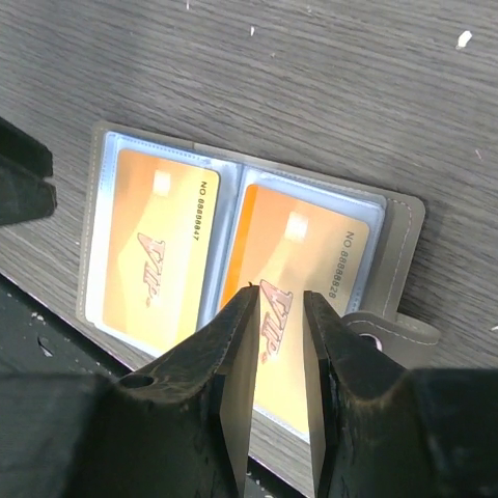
* **the orange-tan card seen at column 165, row 189 length:** 8.5 cm.
* **measured depth of the orange-tan card seen at column 165, row 189:** 19.1 cm.
